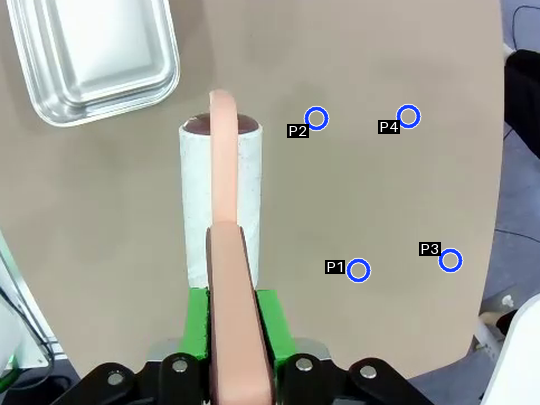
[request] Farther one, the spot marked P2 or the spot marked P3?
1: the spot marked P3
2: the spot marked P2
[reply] 1
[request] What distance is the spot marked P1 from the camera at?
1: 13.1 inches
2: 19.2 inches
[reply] 2
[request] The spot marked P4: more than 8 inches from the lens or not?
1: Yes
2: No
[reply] 1
